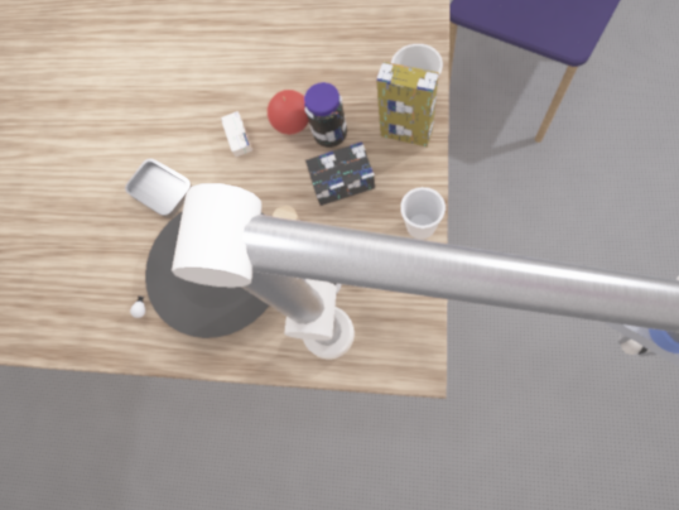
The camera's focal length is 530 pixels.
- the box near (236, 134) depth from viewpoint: 39.8 in
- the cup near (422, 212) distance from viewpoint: 36.8 in
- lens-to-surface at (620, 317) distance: 18.8 in
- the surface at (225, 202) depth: 16.5 in
